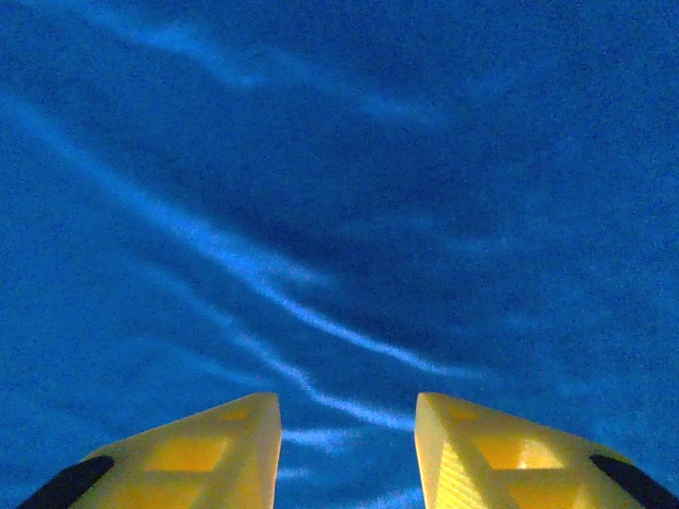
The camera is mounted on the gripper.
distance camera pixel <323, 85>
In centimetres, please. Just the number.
12

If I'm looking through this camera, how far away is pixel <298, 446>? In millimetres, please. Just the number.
171

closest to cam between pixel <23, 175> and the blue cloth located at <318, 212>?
blue cloth located at <318, 212>

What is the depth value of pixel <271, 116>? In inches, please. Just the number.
5

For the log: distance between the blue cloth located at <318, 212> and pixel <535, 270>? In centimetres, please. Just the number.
7

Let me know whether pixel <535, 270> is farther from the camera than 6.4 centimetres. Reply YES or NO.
YES.

